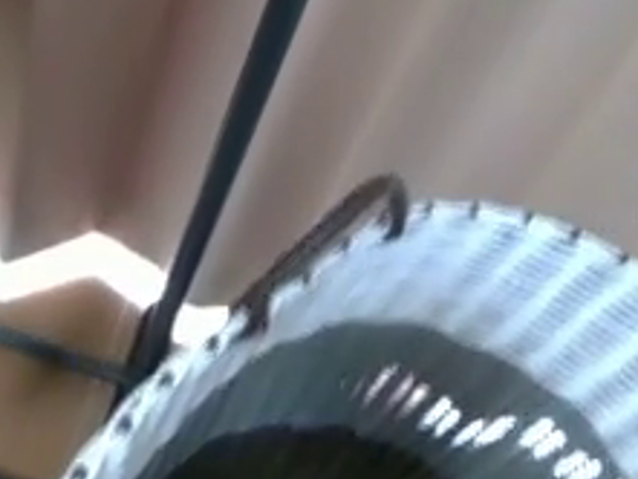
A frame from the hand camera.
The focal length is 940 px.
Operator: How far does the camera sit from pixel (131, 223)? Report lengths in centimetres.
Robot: 99
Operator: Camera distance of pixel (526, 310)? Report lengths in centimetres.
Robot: 74
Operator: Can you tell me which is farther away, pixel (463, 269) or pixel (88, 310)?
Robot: pixel (88, 310)
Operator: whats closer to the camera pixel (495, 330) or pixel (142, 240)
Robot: pixel (495, 330)
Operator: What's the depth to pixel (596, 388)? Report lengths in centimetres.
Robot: 75
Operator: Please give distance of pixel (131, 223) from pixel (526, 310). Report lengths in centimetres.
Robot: 44
